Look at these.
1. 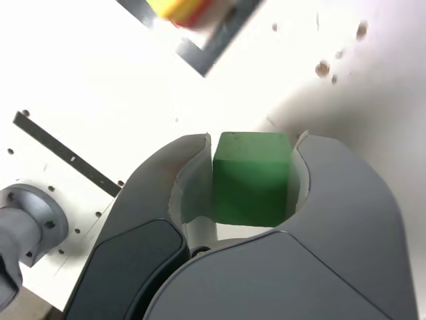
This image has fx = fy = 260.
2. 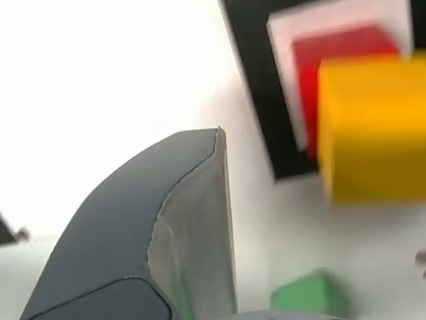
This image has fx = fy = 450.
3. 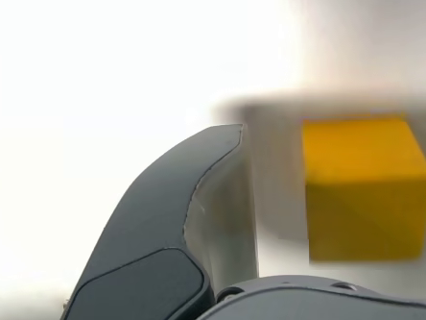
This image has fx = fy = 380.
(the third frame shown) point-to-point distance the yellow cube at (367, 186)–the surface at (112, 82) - 10.6 cm
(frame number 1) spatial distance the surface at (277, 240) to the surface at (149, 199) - 4.2 cm
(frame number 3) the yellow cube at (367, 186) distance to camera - 11.1 cm
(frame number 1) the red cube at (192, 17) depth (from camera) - 21.7 cm
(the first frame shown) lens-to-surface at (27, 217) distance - 32.9 cm
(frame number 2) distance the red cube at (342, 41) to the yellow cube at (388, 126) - 6.6 cm
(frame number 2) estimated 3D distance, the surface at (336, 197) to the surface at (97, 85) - 13.4 cm
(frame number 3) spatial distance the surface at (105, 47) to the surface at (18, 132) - 6.5 cm
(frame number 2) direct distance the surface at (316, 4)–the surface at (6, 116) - 16.9 cm
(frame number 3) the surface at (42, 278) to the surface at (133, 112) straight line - 14.4 cm
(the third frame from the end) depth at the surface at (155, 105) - 27.0 cm
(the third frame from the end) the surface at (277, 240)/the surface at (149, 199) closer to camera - The surface at (277, 240)
